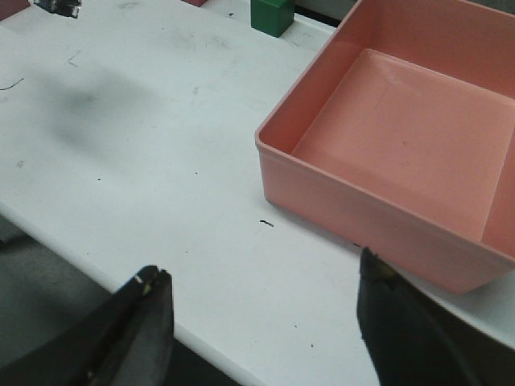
> Hey, is the pink bin at pixel 387,146 within 77 cm of your fingertips right now?
A) No
B) Yes
B
